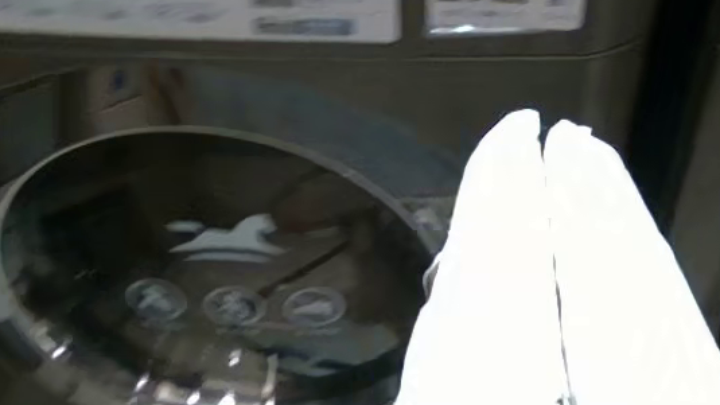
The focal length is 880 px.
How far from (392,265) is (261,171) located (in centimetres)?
14.6

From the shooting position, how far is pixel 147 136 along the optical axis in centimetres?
69.3

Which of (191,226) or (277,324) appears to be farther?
(277,324)

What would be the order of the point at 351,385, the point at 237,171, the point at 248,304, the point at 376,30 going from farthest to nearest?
the point at 351,385, the point at 248,304, the point at 237,171, the point at 376,30

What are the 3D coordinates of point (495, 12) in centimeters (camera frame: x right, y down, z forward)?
(8.8, -12.3, 56.8)

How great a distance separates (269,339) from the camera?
0.876 m

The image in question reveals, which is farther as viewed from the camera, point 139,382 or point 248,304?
point 139,382

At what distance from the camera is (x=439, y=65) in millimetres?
603

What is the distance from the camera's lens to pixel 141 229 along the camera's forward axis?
78.1 centimetres

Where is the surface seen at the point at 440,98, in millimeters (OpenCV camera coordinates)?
(57, -74, 626)

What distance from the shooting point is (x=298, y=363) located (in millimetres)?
899

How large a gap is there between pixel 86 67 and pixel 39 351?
0.389 meters

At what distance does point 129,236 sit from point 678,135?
1.547 ft

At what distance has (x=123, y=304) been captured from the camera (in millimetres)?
862

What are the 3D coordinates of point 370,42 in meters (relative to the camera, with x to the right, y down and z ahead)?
(0.008, -0.107, 0.591)

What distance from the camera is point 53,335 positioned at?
0.898 metres

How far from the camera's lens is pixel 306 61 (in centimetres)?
60.5

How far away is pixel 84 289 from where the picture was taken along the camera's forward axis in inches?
33.76

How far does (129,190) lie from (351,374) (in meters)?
0.304

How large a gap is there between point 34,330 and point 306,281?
0.923ft

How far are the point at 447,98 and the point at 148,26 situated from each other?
20.5 cm

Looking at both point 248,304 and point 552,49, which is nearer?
point 552,49

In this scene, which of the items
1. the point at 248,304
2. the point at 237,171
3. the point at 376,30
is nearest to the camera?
the point at 376,30
